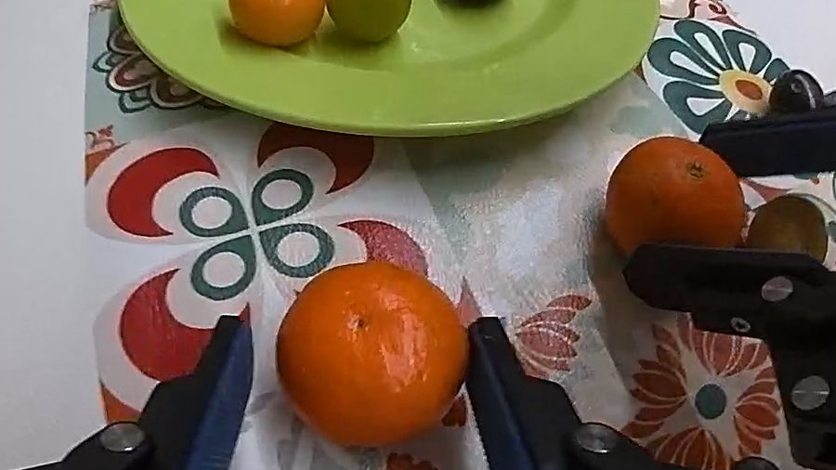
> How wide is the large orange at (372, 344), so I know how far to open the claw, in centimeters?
3.7 cm
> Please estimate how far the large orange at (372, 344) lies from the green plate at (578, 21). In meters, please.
0.149 m
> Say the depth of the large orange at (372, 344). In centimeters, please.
10.4 cm
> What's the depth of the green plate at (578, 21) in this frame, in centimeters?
19.3 cm
